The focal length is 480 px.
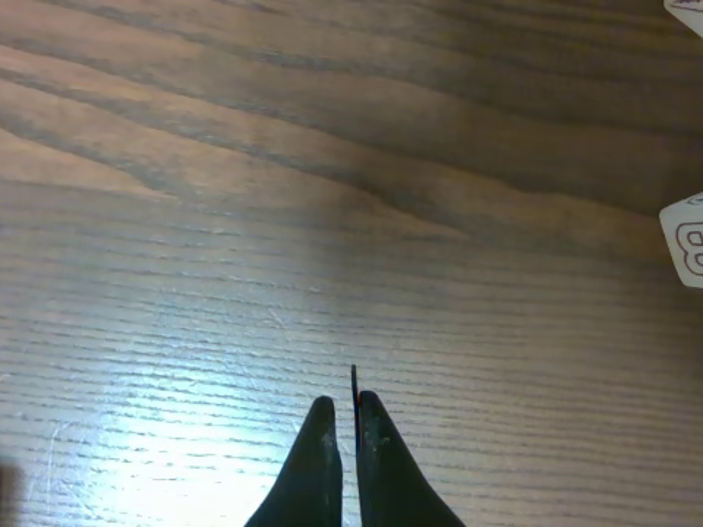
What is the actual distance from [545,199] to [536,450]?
3.60 inches

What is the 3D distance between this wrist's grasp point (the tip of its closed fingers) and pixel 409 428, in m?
0.09

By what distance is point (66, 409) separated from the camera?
0.531ft

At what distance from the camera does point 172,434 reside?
6.51 inches

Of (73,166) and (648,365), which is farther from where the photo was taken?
(648,365)

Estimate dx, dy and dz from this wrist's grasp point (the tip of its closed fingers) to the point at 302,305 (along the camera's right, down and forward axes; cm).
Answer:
(-1.4, -2.0, 7.2)

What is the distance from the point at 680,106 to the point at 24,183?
0.23 meters

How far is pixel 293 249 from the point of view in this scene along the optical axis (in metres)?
0.17

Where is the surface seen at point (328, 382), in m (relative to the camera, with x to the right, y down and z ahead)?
(-0.008, 0.042, 0.169)

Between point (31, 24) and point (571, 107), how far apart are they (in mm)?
189

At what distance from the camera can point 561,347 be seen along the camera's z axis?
17.5cm

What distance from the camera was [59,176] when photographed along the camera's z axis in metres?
0.16

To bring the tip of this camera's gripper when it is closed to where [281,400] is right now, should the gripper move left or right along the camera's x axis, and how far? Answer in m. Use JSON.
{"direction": "left", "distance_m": 0.021}

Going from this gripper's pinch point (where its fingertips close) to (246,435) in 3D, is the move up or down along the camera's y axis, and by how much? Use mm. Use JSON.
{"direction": "down", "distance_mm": 27}

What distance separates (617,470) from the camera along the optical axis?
0.588 ft

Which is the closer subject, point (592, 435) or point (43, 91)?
point (43, 91)

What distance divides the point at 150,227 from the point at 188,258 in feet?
0.06

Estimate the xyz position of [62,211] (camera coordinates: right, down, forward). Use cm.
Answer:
(-9.9, -1.8, 15.9)

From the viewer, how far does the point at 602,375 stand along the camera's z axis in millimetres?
177

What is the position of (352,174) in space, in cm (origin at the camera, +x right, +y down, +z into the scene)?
(0.0, -3.1, 16.6)

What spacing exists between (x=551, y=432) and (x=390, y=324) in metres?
0.07

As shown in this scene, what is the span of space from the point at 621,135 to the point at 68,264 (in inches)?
7.91

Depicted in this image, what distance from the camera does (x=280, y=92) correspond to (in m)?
0.16

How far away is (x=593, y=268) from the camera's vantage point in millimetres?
175
